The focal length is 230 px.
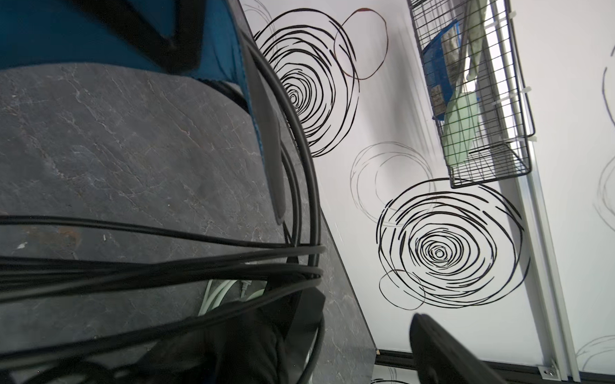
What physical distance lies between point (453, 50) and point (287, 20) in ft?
1.230

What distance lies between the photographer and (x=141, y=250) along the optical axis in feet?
0.838

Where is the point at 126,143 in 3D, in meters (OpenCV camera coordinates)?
(-0.211, -0.053, 0.270)

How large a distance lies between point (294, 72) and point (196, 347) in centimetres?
58.4

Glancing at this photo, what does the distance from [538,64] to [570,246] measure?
321 millimetres

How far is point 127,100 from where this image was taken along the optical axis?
0.281 m

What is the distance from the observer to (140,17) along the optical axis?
0.087 metres

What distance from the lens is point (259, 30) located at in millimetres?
565

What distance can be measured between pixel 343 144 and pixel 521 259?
1.466ft

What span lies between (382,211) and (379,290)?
0.765 feet

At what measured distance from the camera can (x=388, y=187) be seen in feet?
1.847

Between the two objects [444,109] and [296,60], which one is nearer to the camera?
[444,109]

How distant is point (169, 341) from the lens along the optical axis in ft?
0.251

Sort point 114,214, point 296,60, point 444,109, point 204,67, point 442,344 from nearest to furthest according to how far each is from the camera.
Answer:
point 442,344
point 204,67
point 114,214
point 444,109
point 296,60

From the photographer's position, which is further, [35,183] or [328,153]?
[328,153]

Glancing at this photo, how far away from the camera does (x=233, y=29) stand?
0.094 meters

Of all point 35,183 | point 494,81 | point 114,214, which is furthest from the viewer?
point 494,81

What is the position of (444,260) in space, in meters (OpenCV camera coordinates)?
(0.332, 0.156, 0.558)

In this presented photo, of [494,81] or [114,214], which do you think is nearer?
[114,214]

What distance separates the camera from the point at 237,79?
0.362 feet

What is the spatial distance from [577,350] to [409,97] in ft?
2.044

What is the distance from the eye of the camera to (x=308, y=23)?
1.718 feet

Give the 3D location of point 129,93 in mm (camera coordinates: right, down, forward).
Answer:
(-219, -113, 284)
